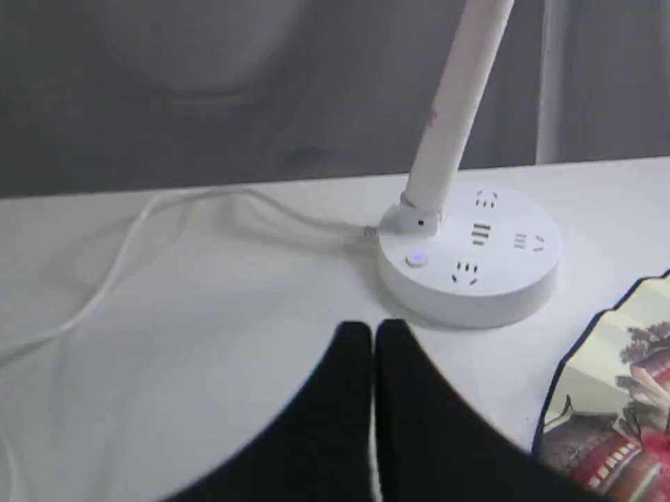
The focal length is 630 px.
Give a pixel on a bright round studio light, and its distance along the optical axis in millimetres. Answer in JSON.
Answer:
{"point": null, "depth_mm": null}
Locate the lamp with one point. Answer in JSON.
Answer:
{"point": [471, 251]}
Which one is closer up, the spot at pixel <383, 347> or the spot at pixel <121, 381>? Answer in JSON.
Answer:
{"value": "spot at pixel <383, 347>"}
